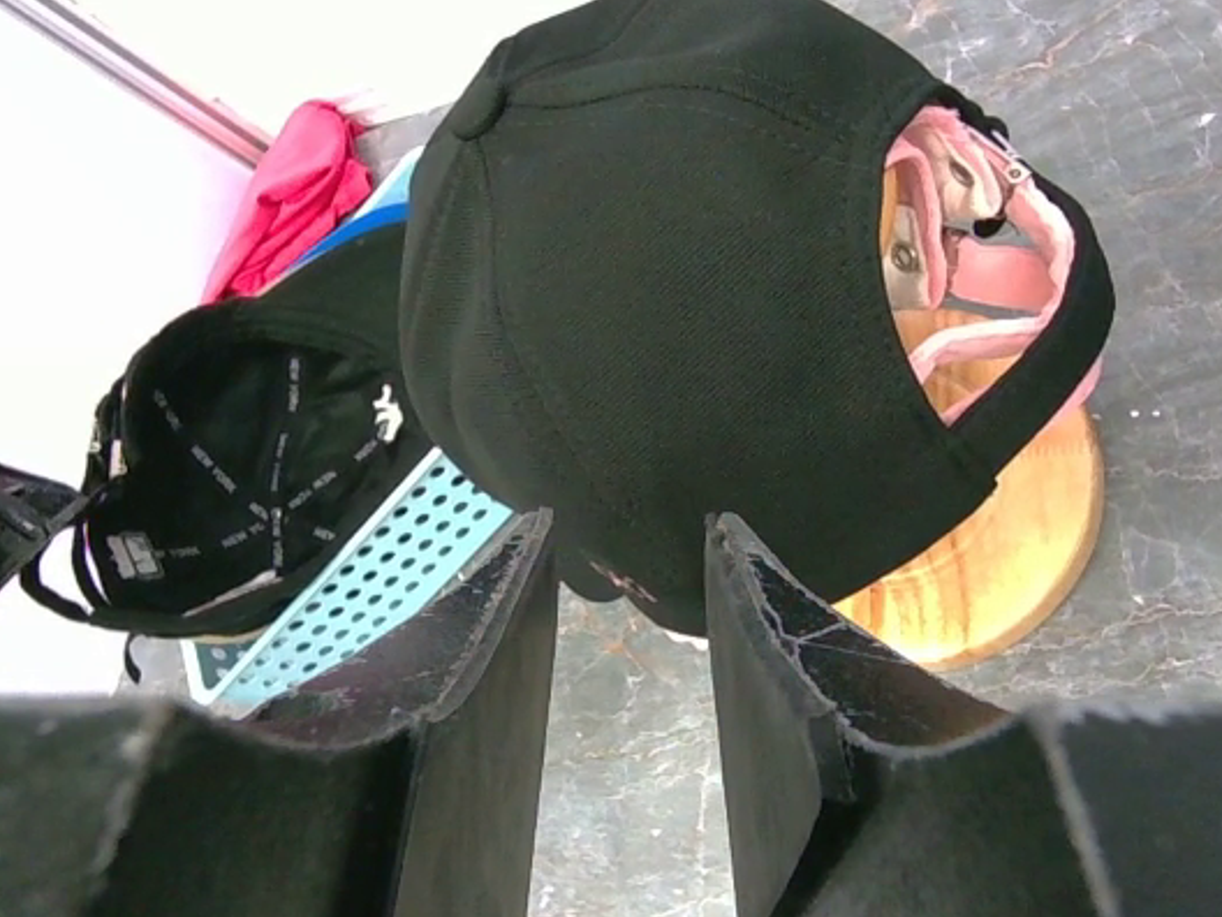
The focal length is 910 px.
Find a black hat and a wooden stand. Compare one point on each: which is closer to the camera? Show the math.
Black hat: at (649, 341), depth: about 18.8 cm
Wooden stand: at (994, 580), depth: about 33.4 cm
Comparison: 18.8 < 33.4
Closer: black hat
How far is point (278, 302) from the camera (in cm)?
52.9
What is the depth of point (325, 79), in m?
0.770
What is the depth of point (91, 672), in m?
0.758
